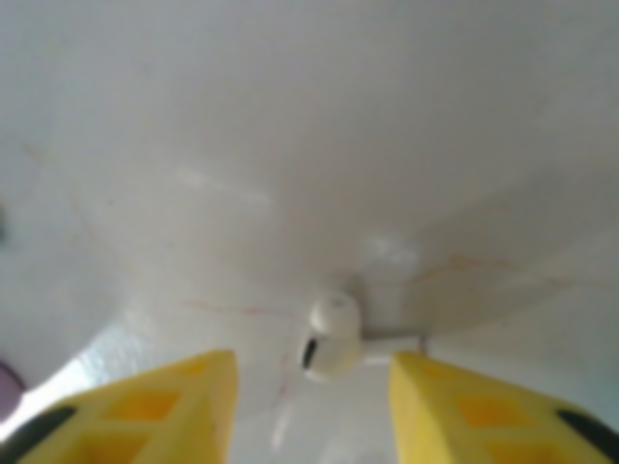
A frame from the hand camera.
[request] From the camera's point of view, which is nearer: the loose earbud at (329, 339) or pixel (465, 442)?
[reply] pixel (465, 442)
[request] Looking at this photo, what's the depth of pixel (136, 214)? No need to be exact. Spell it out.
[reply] eleven centimetres
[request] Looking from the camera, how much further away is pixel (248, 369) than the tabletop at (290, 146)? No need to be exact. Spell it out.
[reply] four centimetres
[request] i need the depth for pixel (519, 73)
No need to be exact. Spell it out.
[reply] six centimetres
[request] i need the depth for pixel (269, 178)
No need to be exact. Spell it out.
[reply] nine centimetres
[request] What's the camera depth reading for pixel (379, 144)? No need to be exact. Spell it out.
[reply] eight centimetres
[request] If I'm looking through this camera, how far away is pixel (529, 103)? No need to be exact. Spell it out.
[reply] seven centimetres
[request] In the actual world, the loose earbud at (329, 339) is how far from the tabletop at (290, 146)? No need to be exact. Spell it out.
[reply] five centimetres
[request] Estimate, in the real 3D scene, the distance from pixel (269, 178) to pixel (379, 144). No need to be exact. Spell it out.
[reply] three centimetres
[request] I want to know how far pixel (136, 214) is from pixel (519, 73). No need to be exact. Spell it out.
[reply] ten centimetres
